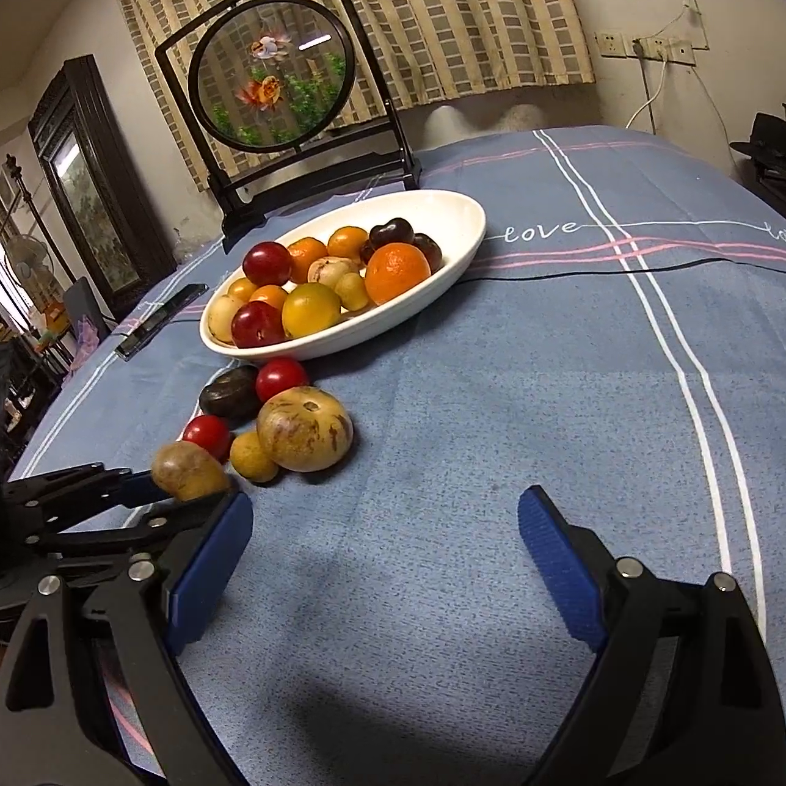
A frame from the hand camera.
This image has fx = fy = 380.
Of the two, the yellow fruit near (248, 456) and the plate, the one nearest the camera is the yellow fruit.
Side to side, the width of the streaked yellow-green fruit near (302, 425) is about 4.3 centimetres.
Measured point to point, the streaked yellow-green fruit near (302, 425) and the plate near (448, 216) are 24.4 centimetres apart.
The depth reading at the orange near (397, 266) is 22.1 centimetres.
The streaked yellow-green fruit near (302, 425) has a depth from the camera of 15.8 centimetres.
